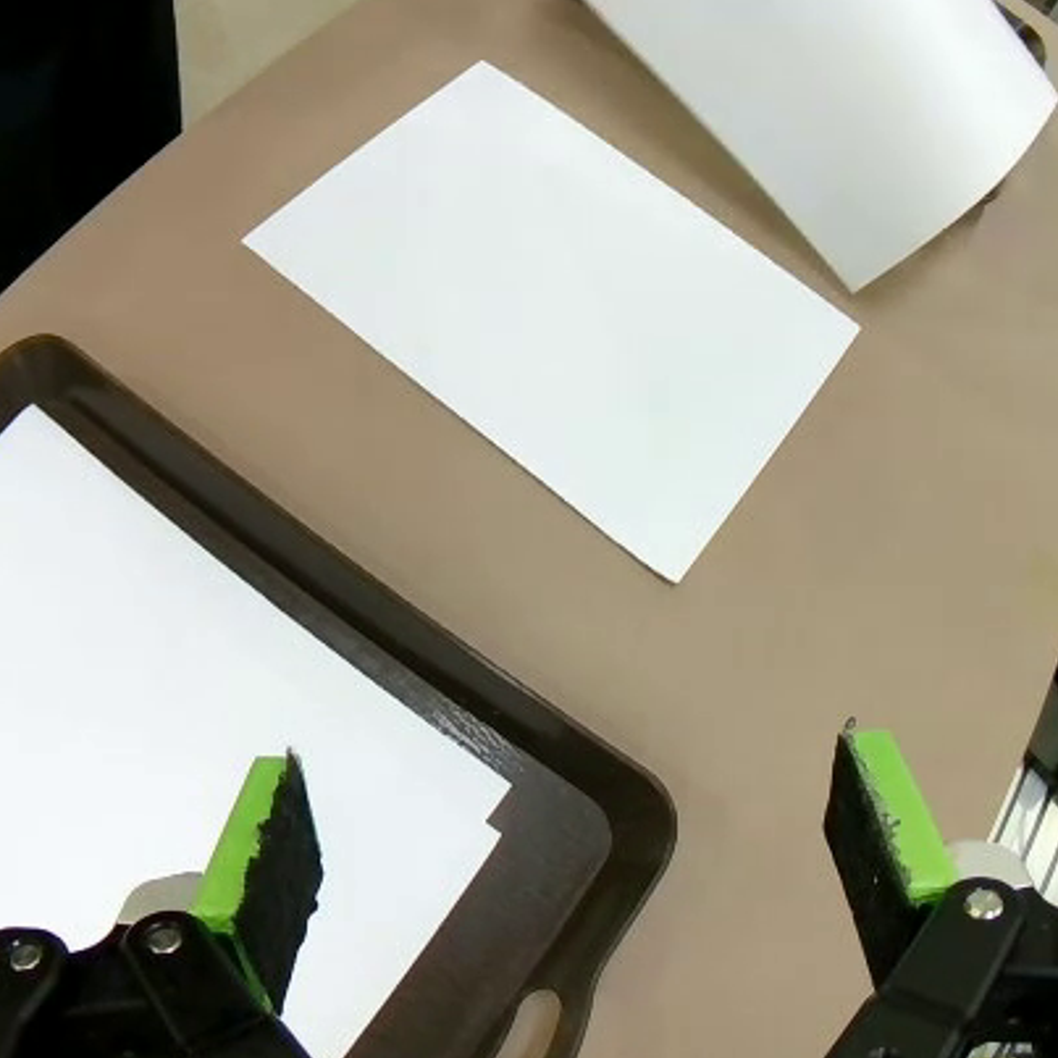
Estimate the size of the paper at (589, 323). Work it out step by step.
Actual size ≈ 29.6 cm
Edge pixels: (357, 151), (768, 457)
Size in pixels = √((768 - 357)² + (457 - 151)²) = 512 px
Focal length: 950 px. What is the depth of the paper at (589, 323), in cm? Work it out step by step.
Distance from the camera = focal length × actual size / size in pixels = 950 × 29.6 / 512 = 54.9 cm
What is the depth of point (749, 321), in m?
0.53
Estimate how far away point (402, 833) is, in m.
0.39
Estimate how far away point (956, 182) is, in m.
0.47
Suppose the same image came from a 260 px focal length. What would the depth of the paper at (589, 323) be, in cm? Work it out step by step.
Distance from the camera = focal length × actual size / size in pixels = 260 × 29.6 / 512 = 15.0 cm
